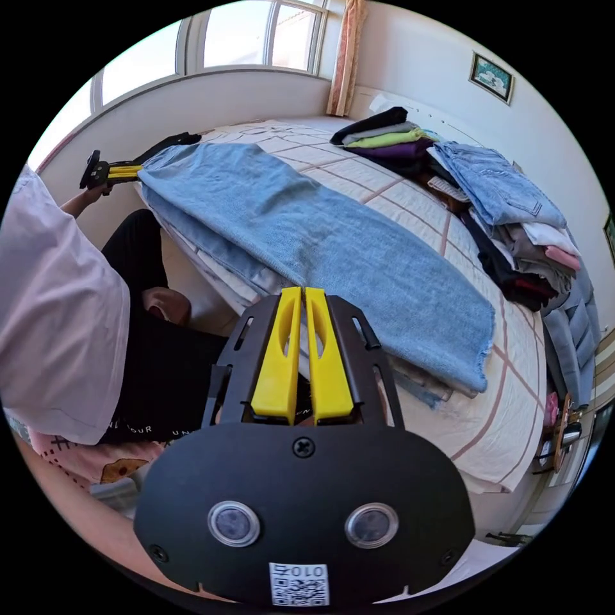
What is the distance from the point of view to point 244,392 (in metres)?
0.064

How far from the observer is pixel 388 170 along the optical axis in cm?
40.6

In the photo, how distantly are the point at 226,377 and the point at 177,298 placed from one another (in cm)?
54.5

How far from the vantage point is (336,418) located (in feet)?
0.198

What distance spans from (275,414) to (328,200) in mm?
291

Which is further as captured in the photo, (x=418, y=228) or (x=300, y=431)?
(x=418, y=228)

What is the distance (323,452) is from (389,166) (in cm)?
65.5

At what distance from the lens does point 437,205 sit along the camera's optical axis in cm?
35.4

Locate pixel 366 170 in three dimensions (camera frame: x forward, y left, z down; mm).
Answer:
(369, -153, -385)

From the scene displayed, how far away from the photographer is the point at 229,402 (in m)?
0.060

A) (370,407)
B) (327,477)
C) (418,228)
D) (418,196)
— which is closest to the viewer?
(327,477)

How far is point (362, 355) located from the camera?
77 millimetres

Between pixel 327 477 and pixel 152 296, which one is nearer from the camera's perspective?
pixel 327 477

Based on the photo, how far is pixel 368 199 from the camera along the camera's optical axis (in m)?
0.280

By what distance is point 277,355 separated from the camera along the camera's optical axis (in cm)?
7.8

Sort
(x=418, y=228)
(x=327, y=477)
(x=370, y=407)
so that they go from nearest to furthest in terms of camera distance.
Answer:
(x=327, y=477), (x=370, y=407), (x=418, y=228)

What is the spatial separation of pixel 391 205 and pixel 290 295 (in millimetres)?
320

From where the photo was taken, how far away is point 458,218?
34.9 centimetres

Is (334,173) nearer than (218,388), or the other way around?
(218,388)

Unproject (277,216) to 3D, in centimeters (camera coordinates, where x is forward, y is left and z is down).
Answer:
(22.6, 4.4, -13.8)

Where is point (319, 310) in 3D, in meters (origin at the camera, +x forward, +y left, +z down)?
(0.103, -0.006, -0.003)

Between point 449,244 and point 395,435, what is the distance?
15.03 inches
